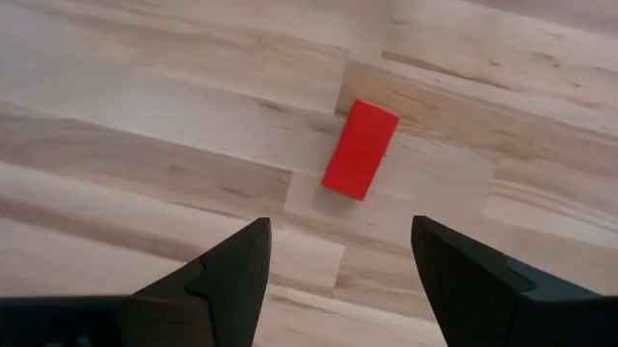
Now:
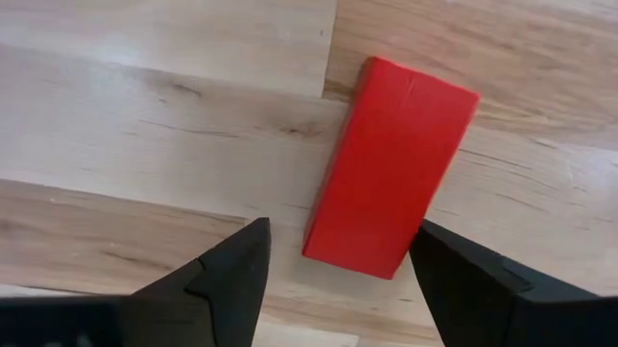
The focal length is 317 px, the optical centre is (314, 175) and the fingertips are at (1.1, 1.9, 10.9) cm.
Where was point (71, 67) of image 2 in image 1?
[220, 94]
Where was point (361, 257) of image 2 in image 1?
[348, 190]
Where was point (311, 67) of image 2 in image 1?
[330, 101]
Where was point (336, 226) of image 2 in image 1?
[337, 172]
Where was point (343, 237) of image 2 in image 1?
[340, 178]
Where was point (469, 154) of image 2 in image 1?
[401, 146]
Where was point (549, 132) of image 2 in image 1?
[436, 138]
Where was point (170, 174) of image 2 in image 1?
[261, 147]
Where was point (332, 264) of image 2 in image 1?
[336, 191]
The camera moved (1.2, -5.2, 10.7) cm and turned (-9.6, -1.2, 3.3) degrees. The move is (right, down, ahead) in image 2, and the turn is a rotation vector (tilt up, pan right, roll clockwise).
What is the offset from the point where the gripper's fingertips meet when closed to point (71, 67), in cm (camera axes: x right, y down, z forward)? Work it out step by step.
Same point in image 1: (220, 94)
Lens distortion: small
With the camera's turn undone = (220, 94) rotated by (9.6, 1.2, -3.3) degrees = (216, 41)
Disparity in x = 216 − 71 = 145 px
Pixels from centre = 216 − 314 = -98 px
Depth = (focal length × move right − pixels from centre × move ahead) / disparity = (317 × 1.2 − (-98) × 10.7) / 145 = (380.4 − (-1048.6)) / 145 = 1429 / 145 = 9.9 cm
Right of the camera = (x − centre x) × depth / focal length = (71 − 314) × 9.9 / 317 = -7.6 cm
Down from the camera = (y − centre y) × depth / focal length = (67 − 175) × 9.9 / 317 = -3.4 cm
From the fingertips = (right, down, depth) − fingertips = (-7.6, -3.4, 9.9) − (1.1, 1.9, 10.9) = (-8.7, -5.3, -1.0) cm
Between the fingers? no
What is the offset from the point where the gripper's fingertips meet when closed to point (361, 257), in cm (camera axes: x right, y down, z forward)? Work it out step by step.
Same point in image 1: (348, 190)
Lens distortion: small
With the camera's turn undone = (348, 190) rotated by (9.6, 1.2, -3.3) degrees = (354, 134)
Disparity in y = 134 − 257 = -123 px
Pixels from centre = 134 − 175 = -41 px
Depth = (focal length × move down − pixels from centre × move ahead) / disparity = (317 × (-5.2) − (-41) × 10.7) / (-123) = (-1648.4 − (-438.7)) / (-123) = -1209.7 / (-123) = 9.8 cm
Right of the camera = (x − centre x) × depth / focal length = (361 − 314) × 9.8 / 317 = 1.5 cm
Down from the camera = (y − centre y) × depth / focal length = (257 − 175) × 9.8 / 317 = 2.5 cm
From the fingertips = (right, down, depth) − fingertips = (1.5, 2.5, 9.8) − (1.1, 1.9, 10.9) = (0.4, 0.6, -1.1) cm
Between the fingers? yes
